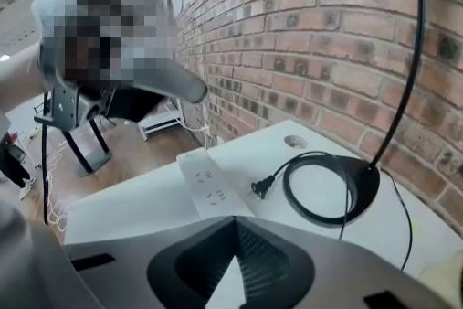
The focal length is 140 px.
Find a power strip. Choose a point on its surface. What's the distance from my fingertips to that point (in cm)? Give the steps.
Where the fingertips would meet: at (229, 211), depth ≈ 10.7 cm
Power strip: at (212, 186), depth ≈ 18.3 cm
Forward = object depth − fingertip depth = 18.3 − 10.7 = 7.6 cm
Right of the fingertips ≈ -2.8 cm
Down from the fingertips ≈ 0.2 cm
Distance = √(forward² + right² + down²) = √(7.6² + (-2.8)² + 0.2²) = 8.1 cm
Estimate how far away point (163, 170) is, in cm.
24.5
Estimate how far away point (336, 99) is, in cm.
27.8
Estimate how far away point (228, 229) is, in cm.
9.3
